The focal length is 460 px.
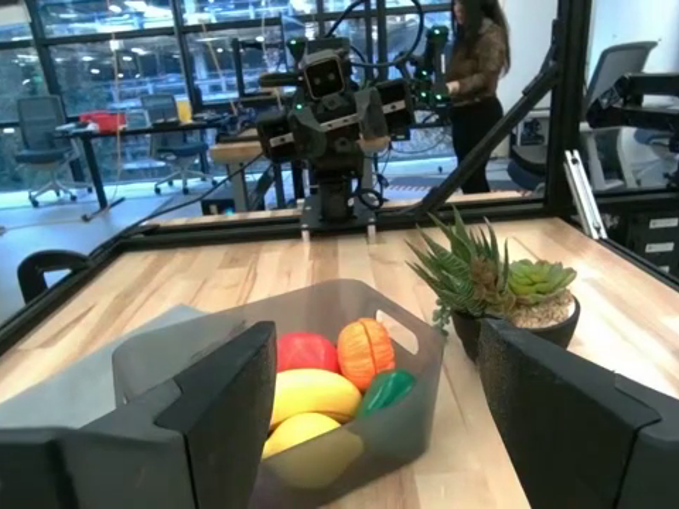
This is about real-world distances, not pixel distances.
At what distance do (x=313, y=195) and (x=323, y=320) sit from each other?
47.9cm

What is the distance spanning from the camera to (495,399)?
94 millimetres

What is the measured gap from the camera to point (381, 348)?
322 millimetres

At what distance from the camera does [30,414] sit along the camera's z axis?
1.165 ft

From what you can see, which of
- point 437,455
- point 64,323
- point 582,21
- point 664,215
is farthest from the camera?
point 664,215

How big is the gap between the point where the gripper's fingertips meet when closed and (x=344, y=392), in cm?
20.6

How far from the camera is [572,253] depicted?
2.008 ft

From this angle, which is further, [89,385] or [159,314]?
[159,314]

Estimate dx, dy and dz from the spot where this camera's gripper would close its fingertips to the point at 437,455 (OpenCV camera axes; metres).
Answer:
(0.058, 0.115, 0.196)

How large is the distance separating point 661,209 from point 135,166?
4502 millimetres

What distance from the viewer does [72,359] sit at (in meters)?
0.454

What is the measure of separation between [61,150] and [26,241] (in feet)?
3.373

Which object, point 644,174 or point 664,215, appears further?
point 644,174

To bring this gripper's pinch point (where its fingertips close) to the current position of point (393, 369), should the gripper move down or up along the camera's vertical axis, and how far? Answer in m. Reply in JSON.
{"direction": "down", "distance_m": 0.058}

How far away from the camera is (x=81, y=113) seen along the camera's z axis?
4.213 m

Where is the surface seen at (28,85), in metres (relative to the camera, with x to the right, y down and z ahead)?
(-2.867, -1.561, 4.148)

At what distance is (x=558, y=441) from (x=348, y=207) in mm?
689

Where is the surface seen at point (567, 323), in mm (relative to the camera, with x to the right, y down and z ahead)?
(174, 52, 351)

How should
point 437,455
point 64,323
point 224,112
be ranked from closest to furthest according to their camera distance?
point 437,455 < point 64,323 < point 224,112

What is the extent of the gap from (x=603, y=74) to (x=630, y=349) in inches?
96.08

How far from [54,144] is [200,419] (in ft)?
16.966

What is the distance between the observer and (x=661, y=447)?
2.09 inches

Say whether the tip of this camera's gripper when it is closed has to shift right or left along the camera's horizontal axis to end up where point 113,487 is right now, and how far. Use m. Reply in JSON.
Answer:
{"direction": "left", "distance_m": 0.030}

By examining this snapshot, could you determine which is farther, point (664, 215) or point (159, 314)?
point (664, 215)

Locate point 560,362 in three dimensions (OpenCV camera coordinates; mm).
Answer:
(38, 19, 79)

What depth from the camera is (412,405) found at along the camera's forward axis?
281mm

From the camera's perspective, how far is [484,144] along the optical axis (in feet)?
2.373
